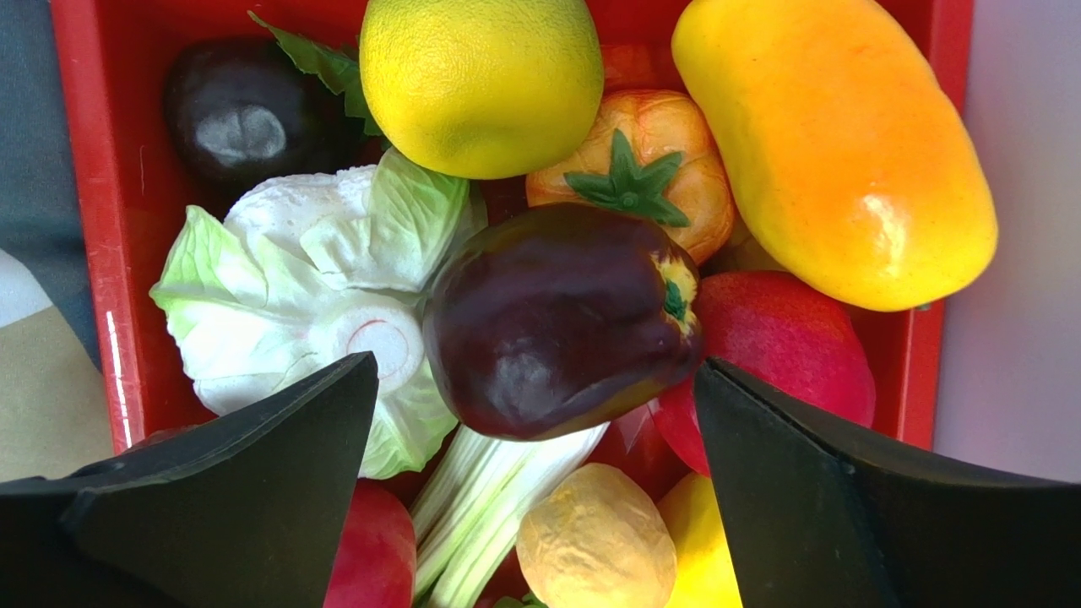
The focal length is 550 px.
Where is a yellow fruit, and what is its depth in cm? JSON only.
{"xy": [482, 68], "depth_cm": 13.9}
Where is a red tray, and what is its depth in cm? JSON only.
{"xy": [122, 36], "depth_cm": 17.5}
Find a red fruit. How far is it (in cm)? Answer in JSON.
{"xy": [779, 330], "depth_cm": 16.9}
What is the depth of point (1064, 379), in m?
0.160
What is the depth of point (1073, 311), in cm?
15.6
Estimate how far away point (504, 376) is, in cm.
15.0
